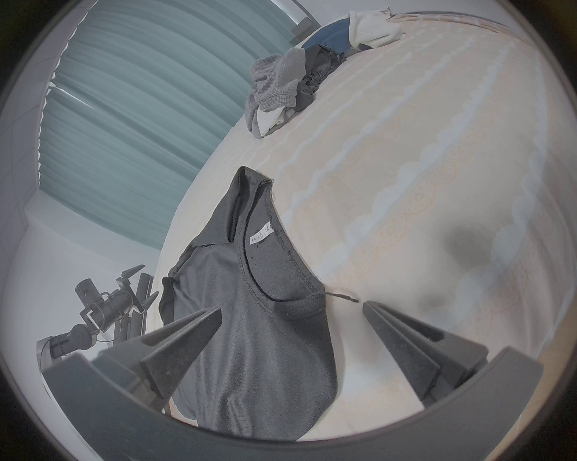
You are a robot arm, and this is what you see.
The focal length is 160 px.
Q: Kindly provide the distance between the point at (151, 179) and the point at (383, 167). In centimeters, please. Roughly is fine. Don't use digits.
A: two hundred eleven centimetres
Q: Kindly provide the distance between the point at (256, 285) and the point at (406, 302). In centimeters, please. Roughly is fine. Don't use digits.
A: thirteen centimetres
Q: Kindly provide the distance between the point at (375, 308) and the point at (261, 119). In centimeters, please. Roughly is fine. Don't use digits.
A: thirty-nine centimetres
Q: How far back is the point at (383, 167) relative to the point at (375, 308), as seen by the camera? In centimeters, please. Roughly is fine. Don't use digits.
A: four centimetres
